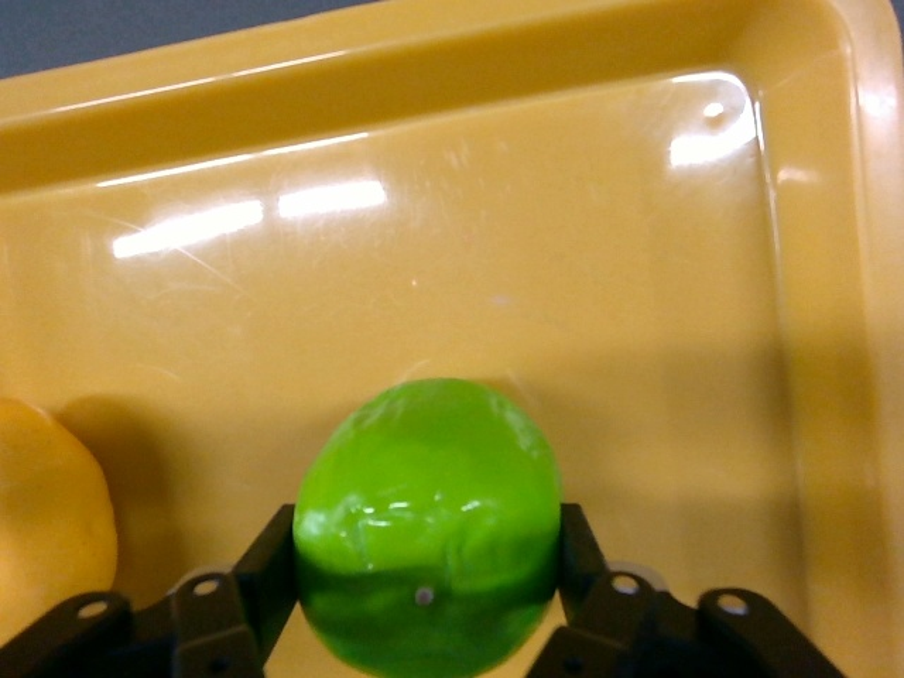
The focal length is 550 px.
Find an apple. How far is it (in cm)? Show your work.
Location: (423, 523)
Endpoints: (293, 528), (560, 528)
Span in the image = 560 - 293 = 267 px
Real span: about 6.4 cm
Depth = focal length * real span / span in the image = 550 * 6.4 / 267 = 13.2 cm
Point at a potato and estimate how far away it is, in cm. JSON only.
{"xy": [43, 523], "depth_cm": 15.9}
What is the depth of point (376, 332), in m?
0.186
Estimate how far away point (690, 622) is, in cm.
10.5
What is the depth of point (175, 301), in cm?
19.0
